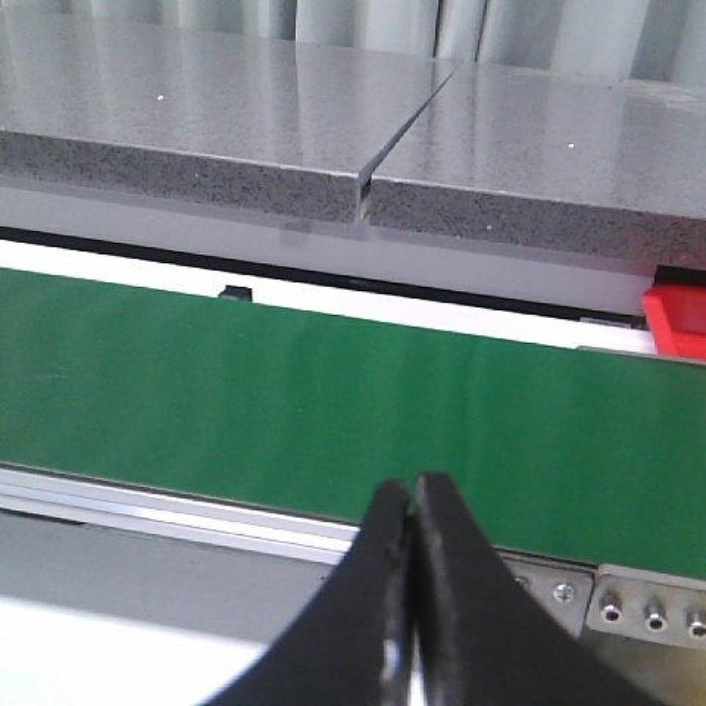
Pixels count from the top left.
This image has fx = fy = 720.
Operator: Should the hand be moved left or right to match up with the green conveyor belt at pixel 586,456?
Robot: right
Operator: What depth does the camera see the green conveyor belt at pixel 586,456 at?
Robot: 29.9 centimeters
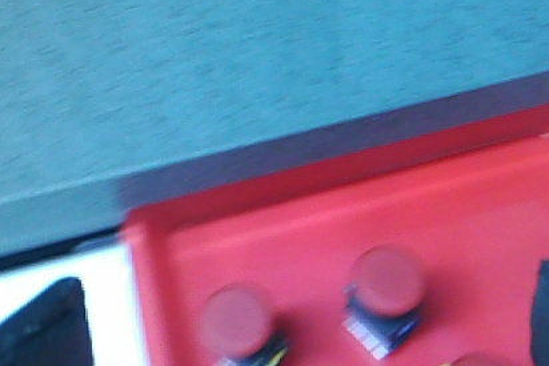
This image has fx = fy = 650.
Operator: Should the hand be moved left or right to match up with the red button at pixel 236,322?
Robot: left
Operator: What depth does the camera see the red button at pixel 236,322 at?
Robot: 33.1 centimeters
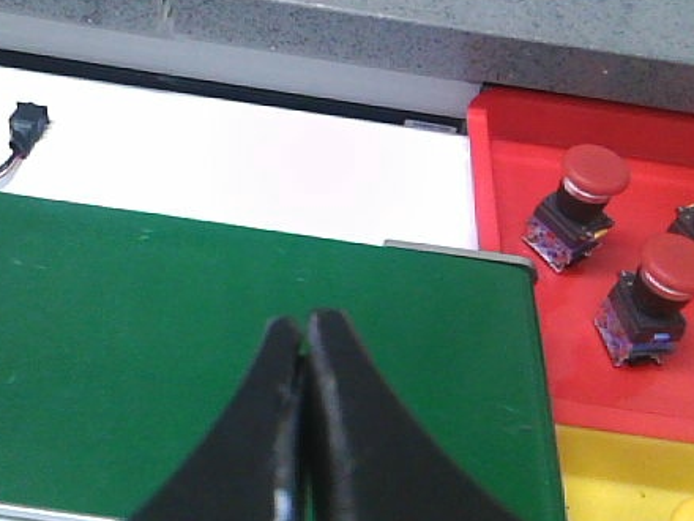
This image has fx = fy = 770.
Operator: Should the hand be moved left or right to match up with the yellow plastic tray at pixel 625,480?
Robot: right
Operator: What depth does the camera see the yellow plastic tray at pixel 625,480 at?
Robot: 38.6 centimeters
